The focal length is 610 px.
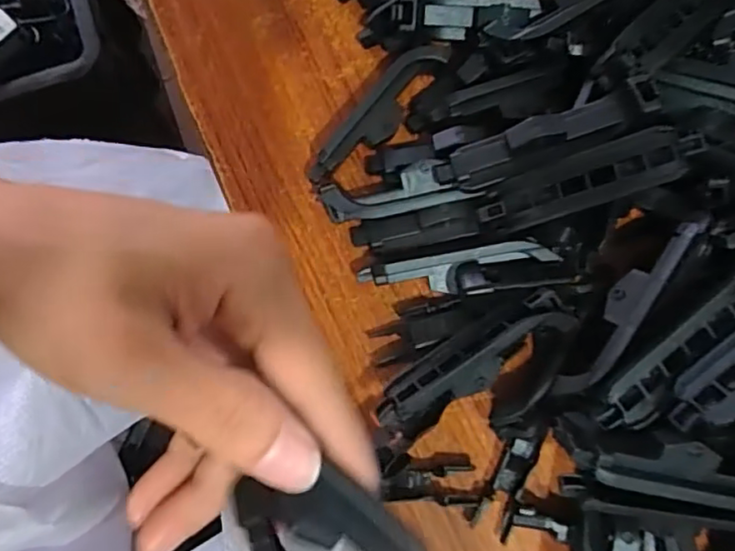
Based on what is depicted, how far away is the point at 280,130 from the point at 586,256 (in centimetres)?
13.0

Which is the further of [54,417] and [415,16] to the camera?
[54,417]

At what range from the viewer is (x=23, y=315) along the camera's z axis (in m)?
0.14

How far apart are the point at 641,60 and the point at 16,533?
0.32 m

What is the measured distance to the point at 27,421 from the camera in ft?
1.00

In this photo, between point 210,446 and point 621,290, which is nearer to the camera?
point 210,446

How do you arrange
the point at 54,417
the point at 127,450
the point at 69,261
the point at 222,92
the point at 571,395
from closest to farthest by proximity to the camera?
the point at 69,261 → the point at 571,395 → the point at 222,92 → the point at 54,417 → the point at 127,450

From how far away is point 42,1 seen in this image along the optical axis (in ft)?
2.05

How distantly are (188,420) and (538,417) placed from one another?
0.12 metres

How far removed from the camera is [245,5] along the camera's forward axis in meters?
0.26

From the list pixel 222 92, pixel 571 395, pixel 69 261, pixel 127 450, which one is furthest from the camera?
pixel 127 450

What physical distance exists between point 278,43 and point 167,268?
0.494 ft

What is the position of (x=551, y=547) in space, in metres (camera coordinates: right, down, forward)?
(0.066, 0.097, 0.217)

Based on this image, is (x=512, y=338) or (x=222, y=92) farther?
(x=222, y=92)

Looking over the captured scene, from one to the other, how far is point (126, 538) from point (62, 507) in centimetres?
9.8

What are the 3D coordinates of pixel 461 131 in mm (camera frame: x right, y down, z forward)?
(35, -54, 229)

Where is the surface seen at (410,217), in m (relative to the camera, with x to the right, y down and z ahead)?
(0.016, -0.022, 0.228)

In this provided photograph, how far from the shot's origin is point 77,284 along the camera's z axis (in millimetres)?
137

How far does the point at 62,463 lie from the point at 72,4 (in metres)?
0.50

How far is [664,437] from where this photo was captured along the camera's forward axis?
18.3 centimetres

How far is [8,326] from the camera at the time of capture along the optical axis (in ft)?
0.46

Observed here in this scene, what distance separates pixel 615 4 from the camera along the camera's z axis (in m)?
0.23

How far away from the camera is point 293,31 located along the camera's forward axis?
0.26 metres
